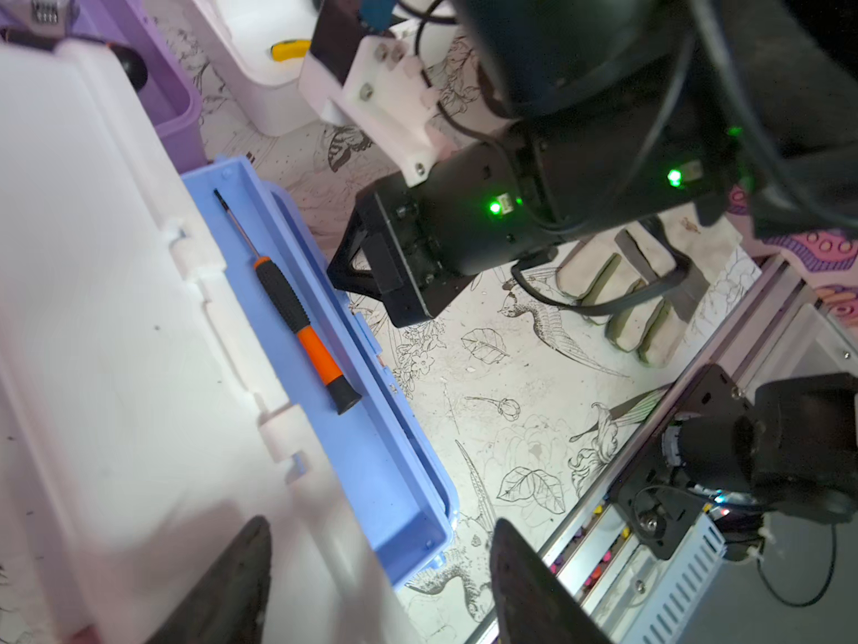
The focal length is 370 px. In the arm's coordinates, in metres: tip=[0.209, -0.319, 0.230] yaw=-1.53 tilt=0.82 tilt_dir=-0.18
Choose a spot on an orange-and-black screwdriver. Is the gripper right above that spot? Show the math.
Orange-and-black screwdriver: at (304, 324)
Going straight down, the gripper lands at: (364, 523)
Offset right in the image ≈ -0.022 m
Offset up in the image ≈ 0.099 m
Image right, in the arm's axes = (cos(yaw), sin(yaw)) = (cos(-1.53), sin(-1.53)) = (0.041, -0.999)
Image up, in the arm's axes = (-sin(yaw), cos(yaw)) = (0.999, 0.041)
Move = offset right · image right + offset up · image up = -0.022 · (0.041, -0.999) + 0.099 · (0.999, 0.041) = (0.098, 0.026) m
Goal = tip + move = (0.209, -0.319) + (0.098, 0.026) = (0.307, -0.293) m
Distance to move = √(0.098² + 0.026²) = 0.101 m
Lined up (within 0.02 m)? 0.101 ≥ 0.02, so no
